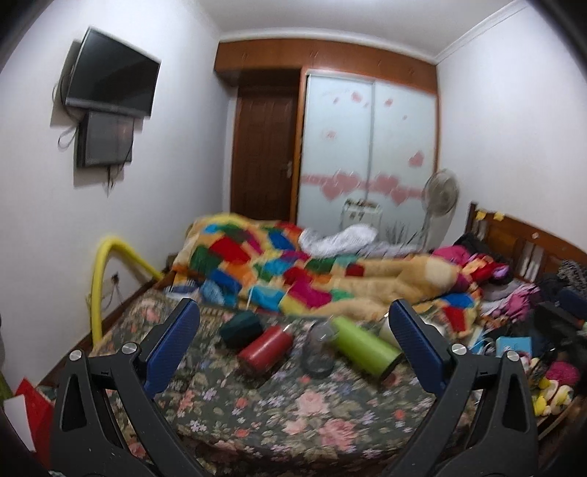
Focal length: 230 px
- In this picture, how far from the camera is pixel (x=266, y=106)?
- In camera coordinates, pixel (x=266, y=106) has a depth of 2.66 meters.
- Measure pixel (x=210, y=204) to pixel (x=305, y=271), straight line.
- The 3D distance between pixel (x=210, y=204) and pixel (x=305, y=271) comes to 2.11 meters.
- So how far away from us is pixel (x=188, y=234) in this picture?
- Pixel (x=188, y=234) has a depth from the camera of 1.16 meters.
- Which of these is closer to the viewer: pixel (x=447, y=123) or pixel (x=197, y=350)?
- Pixel (x=447, y=123) and pixel (x=197, y=350) differ in depth, and the closer of them is pixel (x=197, y=350).
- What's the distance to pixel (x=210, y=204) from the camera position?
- Pixel (x=210, y=204) lies at roughly 2.64 meters from the camera.
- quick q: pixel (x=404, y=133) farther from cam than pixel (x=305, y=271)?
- yes
